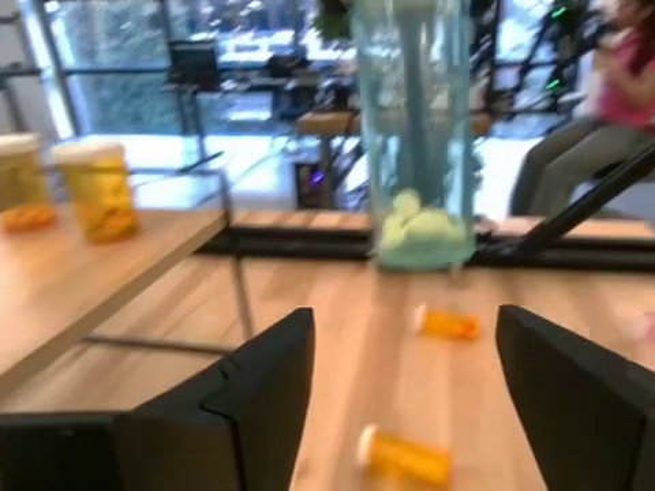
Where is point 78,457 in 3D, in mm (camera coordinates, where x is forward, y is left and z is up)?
(38, 21, -18)

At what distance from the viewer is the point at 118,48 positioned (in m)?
4.290

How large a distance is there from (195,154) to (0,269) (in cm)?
401.7

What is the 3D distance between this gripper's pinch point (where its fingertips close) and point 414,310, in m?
0.392

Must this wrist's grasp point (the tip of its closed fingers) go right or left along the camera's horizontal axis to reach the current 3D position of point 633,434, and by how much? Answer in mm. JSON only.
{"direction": "right", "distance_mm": 22}

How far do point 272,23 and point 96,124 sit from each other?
6.763 feet

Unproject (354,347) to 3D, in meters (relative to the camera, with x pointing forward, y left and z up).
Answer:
(0.433, -0.027, -0.100)

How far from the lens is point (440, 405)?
0.354 meters

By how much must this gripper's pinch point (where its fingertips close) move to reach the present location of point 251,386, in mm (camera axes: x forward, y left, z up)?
(-41, 31, -1)

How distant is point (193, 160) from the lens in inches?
156.87

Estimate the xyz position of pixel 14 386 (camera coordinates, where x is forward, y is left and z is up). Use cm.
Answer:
(19.9, 13.4, -6.1)

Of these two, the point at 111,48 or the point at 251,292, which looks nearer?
the point at 251,292

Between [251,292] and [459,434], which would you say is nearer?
[459,434]

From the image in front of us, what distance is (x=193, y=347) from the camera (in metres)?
0.452

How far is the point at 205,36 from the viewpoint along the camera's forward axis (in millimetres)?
4092

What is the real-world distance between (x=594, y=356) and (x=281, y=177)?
357.1 centimetres

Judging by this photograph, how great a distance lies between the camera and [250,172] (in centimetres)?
376.0

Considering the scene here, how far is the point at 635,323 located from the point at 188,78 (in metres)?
4.391

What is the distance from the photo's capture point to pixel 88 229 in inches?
12.61

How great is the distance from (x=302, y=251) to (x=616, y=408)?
56.6 cm

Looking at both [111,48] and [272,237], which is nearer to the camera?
[272,237]

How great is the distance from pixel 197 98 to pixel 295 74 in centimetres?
96.4

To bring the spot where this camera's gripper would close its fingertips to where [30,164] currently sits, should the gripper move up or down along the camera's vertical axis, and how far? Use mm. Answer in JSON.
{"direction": "up", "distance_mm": 80}

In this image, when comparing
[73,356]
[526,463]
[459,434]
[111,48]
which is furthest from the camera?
[111,48]

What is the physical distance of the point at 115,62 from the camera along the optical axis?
4.338 meters

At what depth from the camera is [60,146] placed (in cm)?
30.8

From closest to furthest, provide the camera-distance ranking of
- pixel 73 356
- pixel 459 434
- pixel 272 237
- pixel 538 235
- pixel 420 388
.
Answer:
1. pixel 459 434
2. pixel 420 388
3. pixel 73 356
4. pixel 538 235
5. pixel 272 237
